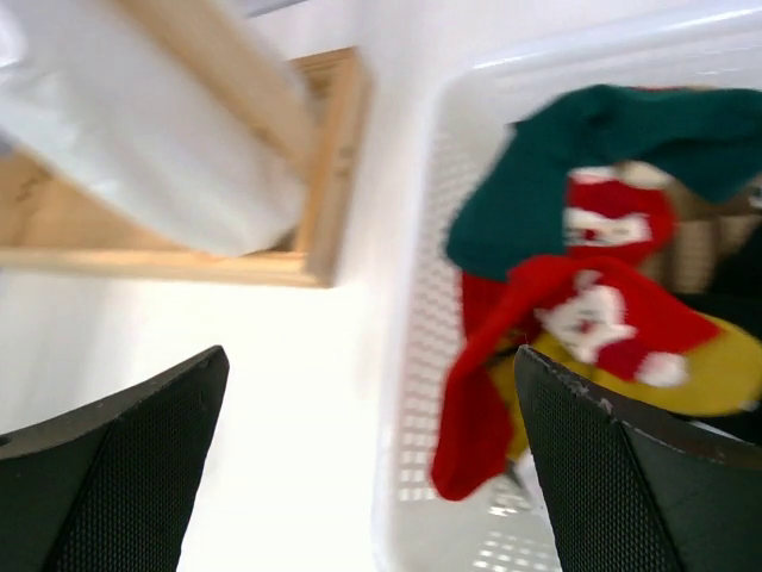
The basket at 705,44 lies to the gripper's right.
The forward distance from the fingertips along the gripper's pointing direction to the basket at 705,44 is 21 cm.
